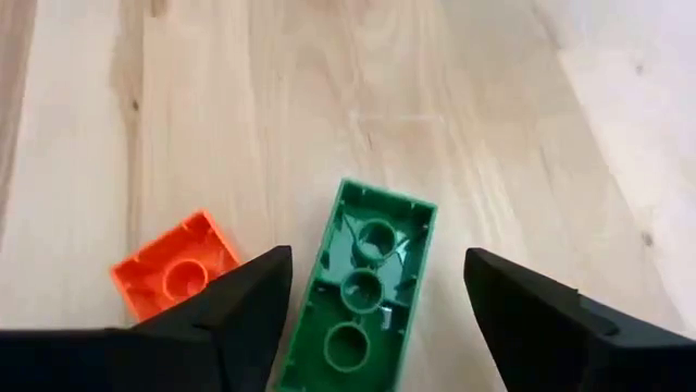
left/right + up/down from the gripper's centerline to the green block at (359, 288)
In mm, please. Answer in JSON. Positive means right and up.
{"right_mm": -7, "up_mm": -6}

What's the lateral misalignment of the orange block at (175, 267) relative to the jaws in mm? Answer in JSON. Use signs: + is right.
{"right_mm": -60}

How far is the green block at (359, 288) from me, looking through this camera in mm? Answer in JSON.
{"result_mm": 105}

